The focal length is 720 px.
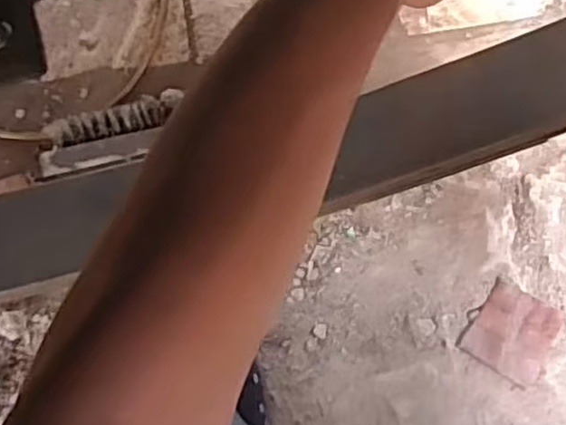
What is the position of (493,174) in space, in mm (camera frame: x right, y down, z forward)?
(210, -38, 694)

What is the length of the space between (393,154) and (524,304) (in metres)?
0.283

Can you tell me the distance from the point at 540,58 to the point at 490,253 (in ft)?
0.897

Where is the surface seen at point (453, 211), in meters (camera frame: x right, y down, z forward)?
(0.168, -0.001, 0.688)

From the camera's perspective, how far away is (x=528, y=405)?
0.662 metres

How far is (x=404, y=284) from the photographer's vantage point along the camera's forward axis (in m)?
0.691

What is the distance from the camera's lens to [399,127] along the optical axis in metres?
0.476

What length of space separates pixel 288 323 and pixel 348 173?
0.821 feet

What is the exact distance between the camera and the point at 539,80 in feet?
1.468

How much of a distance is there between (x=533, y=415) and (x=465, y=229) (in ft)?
0.606

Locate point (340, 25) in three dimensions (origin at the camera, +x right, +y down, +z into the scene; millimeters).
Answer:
(22, -71, 269)

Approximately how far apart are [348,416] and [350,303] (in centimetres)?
10.3

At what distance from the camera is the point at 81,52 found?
31.12 inches

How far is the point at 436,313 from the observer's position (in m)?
0.682

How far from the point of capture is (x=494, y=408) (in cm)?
66.3

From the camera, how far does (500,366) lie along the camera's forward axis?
67.0 cm

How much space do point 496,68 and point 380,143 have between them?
92mm

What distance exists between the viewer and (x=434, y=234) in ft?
2.263
